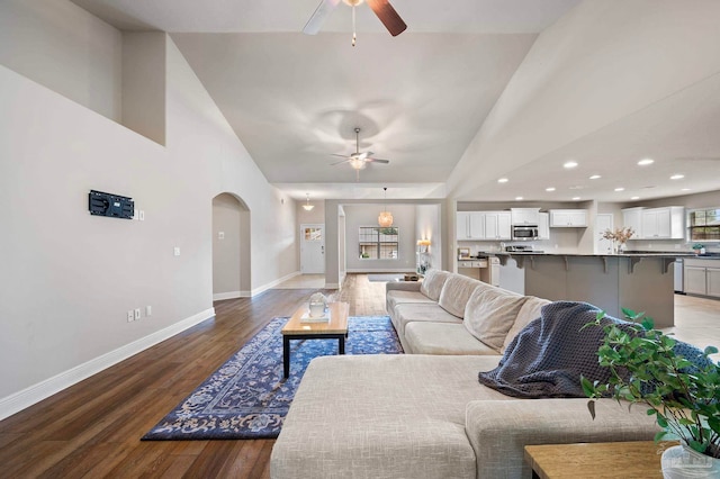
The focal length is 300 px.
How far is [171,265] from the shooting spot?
4074 mm

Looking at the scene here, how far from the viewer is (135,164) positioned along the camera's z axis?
347 centimetres

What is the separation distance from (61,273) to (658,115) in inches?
208

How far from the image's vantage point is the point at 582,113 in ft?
10.4

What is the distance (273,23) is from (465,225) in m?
6.32

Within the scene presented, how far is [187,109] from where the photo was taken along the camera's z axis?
444 centimetres

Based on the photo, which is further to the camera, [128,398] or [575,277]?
[575,277]

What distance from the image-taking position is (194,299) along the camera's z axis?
15.1 feet

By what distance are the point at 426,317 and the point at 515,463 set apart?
79.7 inches

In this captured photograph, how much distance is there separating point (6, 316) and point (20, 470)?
1.14 m

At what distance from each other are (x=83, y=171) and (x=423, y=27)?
405cm

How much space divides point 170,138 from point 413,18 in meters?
3.47

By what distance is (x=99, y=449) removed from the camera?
1.86 meters

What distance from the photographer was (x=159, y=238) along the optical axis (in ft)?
12.6

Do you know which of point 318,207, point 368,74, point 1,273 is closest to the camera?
point 1,273

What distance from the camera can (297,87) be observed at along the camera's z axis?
4707 mm

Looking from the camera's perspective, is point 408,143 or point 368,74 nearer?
point 368,74

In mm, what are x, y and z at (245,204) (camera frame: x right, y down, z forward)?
(-2429, -754, 6477)

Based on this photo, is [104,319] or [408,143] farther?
[408,143]

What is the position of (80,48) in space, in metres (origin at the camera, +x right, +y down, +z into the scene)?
(-3.17, -2.16, 3.45)

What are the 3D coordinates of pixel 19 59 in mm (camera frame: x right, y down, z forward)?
(-3266, -1733, 2922)

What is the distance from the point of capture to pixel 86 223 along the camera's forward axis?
288 centimetres

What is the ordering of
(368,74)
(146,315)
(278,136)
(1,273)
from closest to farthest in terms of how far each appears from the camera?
1. (1,273)
2. (146,315)
3. (368,74)
4. (278,136)
